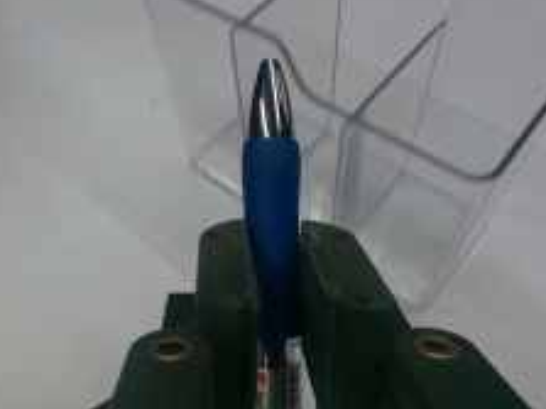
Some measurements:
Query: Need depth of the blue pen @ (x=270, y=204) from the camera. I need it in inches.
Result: 3.8
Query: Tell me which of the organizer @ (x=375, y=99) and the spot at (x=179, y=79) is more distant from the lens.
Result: spot at (x=179, y=79)
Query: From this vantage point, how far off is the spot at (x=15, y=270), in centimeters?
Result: 22.9
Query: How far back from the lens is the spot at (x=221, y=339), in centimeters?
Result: 7.4
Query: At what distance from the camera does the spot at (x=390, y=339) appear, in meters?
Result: 0.075
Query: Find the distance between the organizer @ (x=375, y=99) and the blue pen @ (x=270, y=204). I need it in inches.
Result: 3.4
